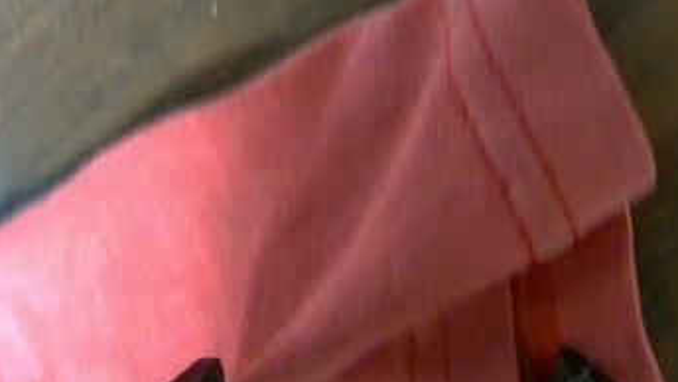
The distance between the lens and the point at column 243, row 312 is 11.4 cm.
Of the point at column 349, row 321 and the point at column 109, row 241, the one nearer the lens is the point at column 349, row 321.
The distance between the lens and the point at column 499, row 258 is 9.3 cm.
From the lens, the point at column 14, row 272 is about 13.9 cm away.
